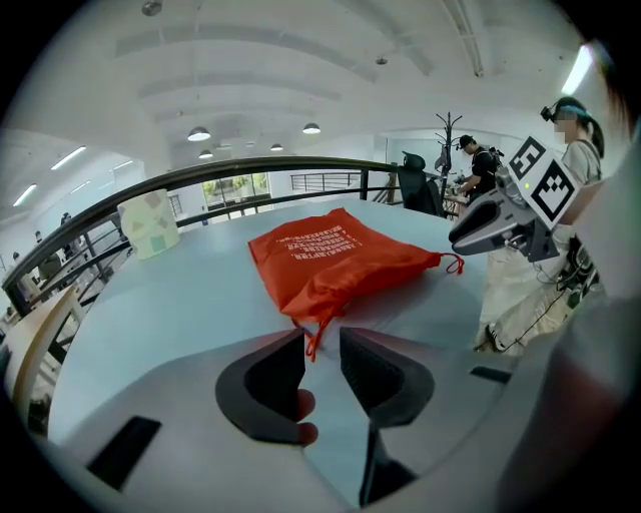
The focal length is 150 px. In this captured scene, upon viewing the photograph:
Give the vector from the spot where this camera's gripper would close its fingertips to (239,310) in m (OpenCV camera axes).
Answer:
(-0.114, 0.018, 0.062)

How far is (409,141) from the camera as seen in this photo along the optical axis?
3645 millimetres

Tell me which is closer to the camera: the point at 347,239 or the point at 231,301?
the point at 231,301

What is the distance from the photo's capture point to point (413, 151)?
3.684 m

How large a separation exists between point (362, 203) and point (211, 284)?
762 mm

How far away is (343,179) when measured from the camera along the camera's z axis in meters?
5.017

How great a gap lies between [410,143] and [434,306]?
18.110 feet

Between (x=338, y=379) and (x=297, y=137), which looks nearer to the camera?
(x=338, y=379)

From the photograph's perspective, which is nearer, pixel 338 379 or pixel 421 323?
pixel 338 379

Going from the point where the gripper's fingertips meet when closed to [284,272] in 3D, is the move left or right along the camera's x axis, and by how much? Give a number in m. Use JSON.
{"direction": "left", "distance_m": 0.063}

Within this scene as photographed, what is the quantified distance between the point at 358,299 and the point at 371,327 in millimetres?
44

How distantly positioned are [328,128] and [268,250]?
6019 mm

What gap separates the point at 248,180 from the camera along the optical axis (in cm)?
534.9

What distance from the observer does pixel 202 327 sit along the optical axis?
14.4 centimetres

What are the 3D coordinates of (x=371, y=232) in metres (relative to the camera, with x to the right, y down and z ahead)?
(0.113, -0.050, 0.345)

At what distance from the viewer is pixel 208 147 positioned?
3.914 m

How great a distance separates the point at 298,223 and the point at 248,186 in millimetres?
6381

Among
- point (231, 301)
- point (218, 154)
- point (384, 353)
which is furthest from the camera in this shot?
point (218, 154)

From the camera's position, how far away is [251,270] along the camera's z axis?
0.252 metres

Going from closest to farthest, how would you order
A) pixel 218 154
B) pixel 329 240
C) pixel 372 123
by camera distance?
pixel 329 240, pixel 372 123, pixel 218 154

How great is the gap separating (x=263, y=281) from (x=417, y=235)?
0.390 meters

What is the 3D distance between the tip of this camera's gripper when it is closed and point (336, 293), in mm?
39

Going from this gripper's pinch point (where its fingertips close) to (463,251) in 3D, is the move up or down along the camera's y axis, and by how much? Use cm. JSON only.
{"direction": "up", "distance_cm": 5.7}

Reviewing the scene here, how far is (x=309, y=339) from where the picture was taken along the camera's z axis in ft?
0.459

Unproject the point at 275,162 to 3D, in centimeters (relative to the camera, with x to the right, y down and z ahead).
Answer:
(-24.4, -47.5, 69.6)

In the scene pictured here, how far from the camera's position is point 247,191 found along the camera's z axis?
17.818ft

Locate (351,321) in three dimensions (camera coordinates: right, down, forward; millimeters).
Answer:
(31, 74, 158)
